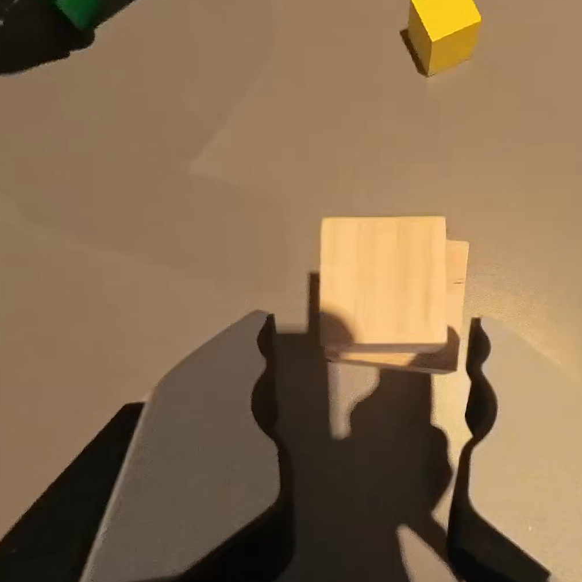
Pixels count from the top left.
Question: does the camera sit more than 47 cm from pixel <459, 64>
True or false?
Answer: false

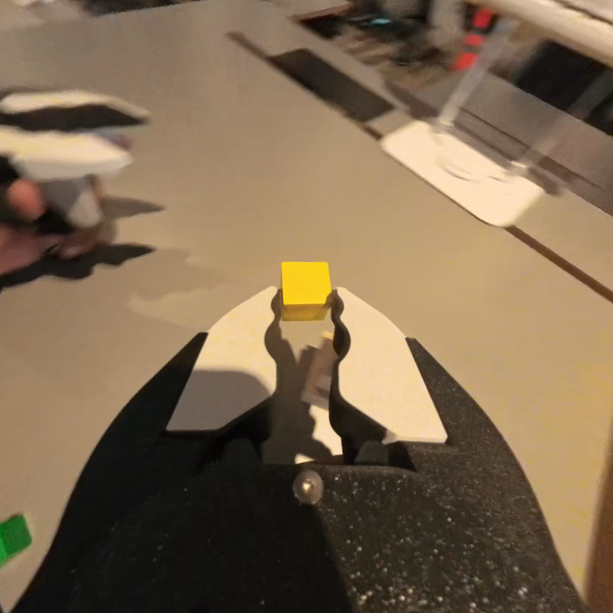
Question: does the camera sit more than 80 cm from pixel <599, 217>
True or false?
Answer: false

